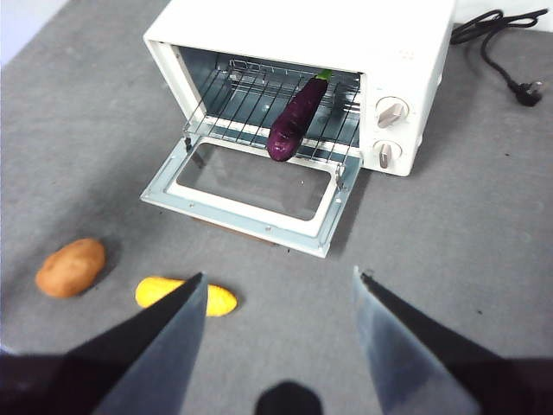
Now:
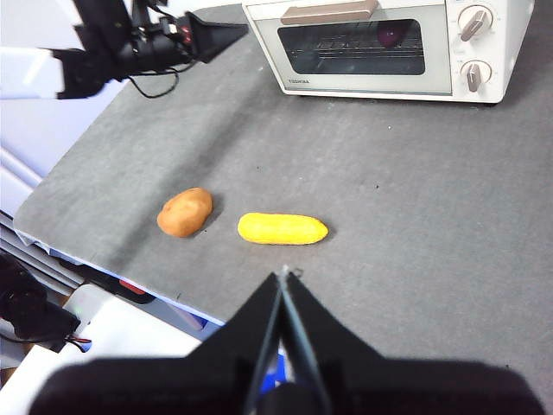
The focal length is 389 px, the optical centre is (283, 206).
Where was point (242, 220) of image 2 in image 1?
[140, 288]
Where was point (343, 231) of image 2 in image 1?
[253, 300]
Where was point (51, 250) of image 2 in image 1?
out of view
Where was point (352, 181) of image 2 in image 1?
[263, 241]
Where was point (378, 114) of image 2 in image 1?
[292, 165]
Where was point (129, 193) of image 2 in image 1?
out of view
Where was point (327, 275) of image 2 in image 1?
[235, 352]
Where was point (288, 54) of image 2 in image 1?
[198, 93]
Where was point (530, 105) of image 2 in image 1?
[432, 178]
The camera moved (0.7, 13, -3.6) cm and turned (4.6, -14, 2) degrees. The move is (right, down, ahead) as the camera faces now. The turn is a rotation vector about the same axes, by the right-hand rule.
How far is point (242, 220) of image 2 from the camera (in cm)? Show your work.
In image 1: (140, 288)
Lens distortion: small
Without the rotation = (140, 288) rotated by (-4.6, 14, -2) degrees = (242, 319)
Parallax in y = 319 - 220 = 99 px
Pixels from centre = 319 - 206 = 113 px
Depth = (focal length * move down - pixels from centre * move ahead) / parallax = (389 * 13 - 113 * (-3.6)) / 99 = (5057 - (-406.8)) / 99 = 5463.8 / 99 = 55.2 cm
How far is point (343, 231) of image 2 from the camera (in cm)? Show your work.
In image 1: (253, 300)
Lens distortion: small
Without the rotation = (253, 300) rotated by (-4.6, 14, -2) degrees = (353, 335)
Parallax in y = 335 - 231 = 104 px
Pixels from centre = 335 - 206 = 129 px
Depth = (focal length * move down - pixels from centre * move ahead) / parallax = (389 * 13 - 129 * (-3.6)) / 104 = (5057 - (-464.4)) / 104 = 5521.4 / 104 = 53.1 cm
